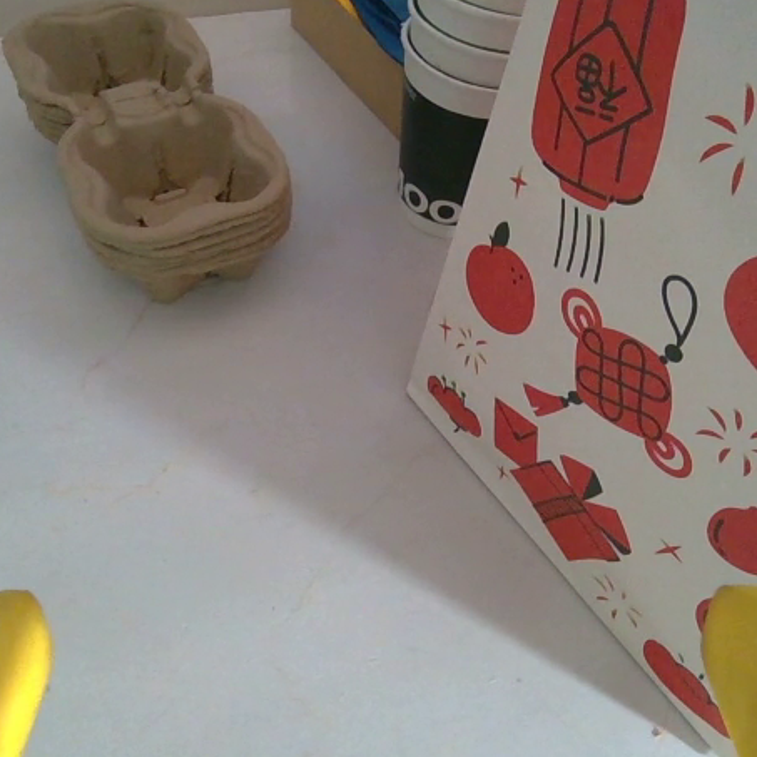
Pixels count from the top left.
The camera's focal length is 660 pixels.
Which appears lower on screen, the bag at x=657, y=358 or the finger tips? the finger tips
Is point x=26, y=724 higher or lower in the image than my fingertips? lower
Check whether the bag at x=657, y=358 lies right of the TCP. yes
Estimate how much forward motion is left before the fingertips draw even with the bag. approx. 4.0 inches
